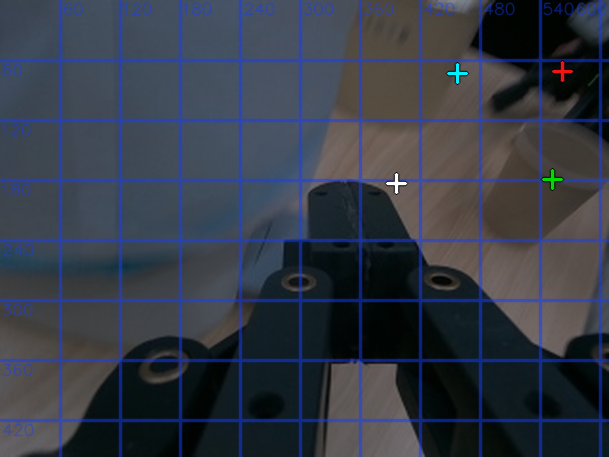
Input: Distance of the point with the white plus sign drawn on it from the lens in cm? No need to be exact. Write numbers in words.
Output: thirty-seven centimetres
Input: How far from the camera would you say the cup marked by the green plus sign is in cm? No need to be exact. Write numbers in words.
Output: twenty-nine centimetres
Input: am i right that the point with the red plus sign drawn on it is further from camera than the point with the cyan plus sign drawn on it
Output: no
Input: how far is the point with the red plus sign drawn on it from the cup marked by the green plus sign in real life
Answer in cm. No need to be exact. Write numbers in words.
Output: twenty-three centimetres
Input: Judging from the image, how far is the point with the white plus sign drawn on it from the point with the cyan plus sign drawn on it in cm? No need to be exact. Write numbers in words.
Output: twenty-seven centimetres
